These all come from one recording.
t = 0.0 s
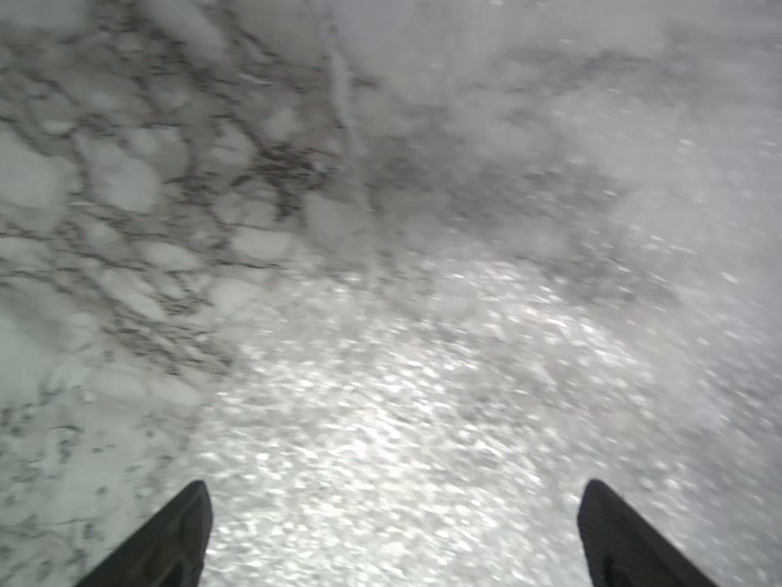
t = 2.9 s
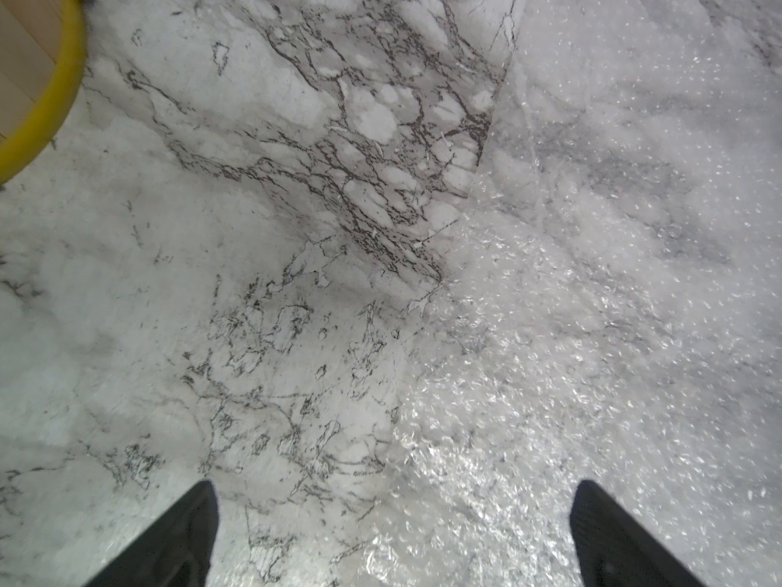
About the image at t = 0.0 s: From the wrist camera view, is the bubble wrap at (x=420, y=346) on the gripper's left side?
no
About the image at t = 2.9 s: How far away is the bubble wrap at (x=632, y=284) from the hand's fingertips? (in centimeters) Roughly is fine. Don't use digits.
twenty-one centimetres
